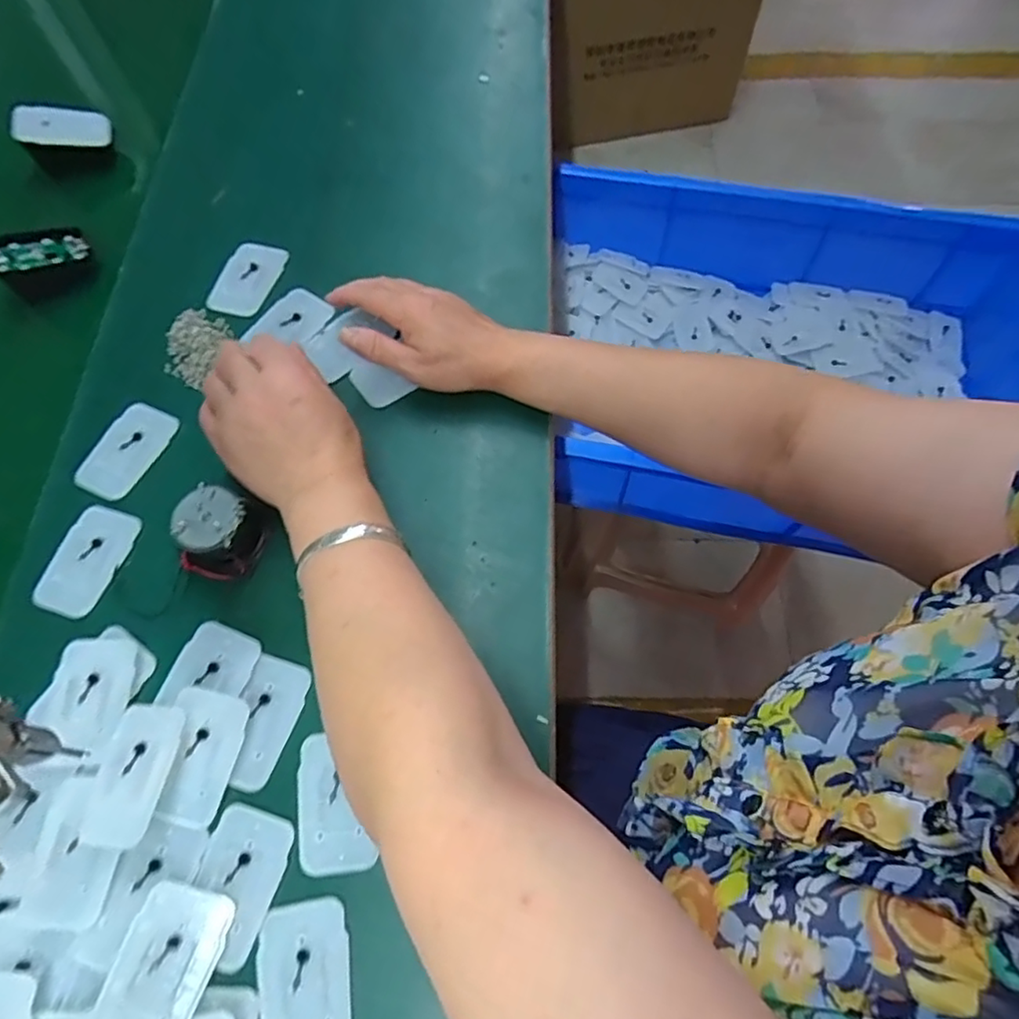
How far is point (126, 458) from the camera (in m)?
0.427
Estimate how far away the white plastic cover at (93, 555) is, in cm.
39.8
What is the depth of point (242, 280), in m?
0.489
